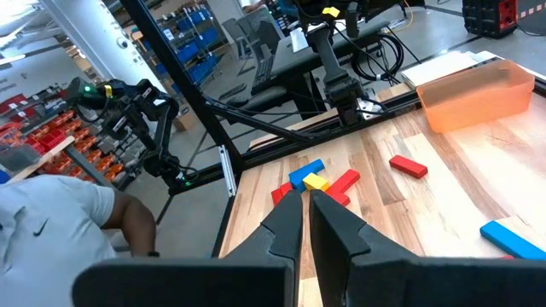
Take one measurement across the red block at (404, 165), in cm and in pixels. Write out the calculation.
True size: about 7.6 cm
Edge pixels: (390, 159), (425, 174)
Size in the image = sqrt((425 - 390)^2 + (174 - 159)^2) = 38 px
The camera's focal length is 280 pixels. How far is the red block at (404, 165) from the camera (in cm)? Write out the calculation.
Depth = focal length * true size / size in the image = 280 * 7.6 / 38 = 56.0 cm
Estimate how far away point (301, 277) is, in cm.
47.2
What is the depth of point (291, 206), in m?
0.088
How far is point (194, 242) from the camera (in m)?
2.123
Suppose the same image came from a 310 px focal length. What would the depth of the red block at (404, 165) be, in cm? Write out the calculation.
Depth = focal length * true size / size in the image = 310 * 7.6 / 38 = 62.0 cm
